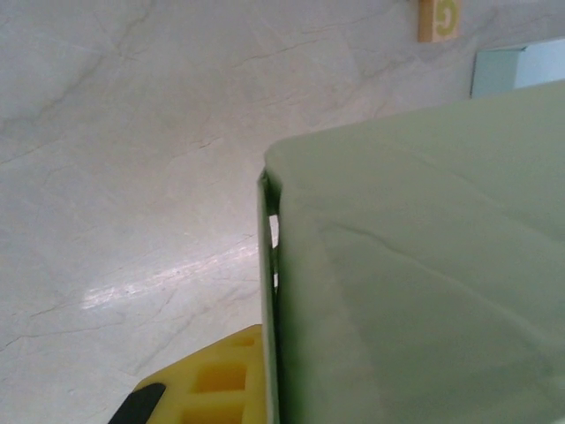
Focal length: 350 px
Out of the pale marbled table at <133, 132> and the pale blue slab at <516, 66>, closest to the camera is the pale marbled table.
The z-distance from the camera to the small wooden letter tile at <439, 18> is 26.4 cm.
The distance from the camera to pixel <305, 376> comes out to 6.5 cm.
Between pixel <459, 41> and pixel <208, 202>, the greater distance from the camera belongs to pixel <459, 41>.
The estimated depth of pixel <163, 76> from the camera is 20.9 cm.
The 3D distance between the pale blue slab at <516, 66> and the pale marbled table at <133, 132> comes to 30.2 cm.
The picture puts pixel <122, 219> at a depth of 22.7 cm.
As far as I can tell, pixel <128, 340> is 25.9 cm from the camera.
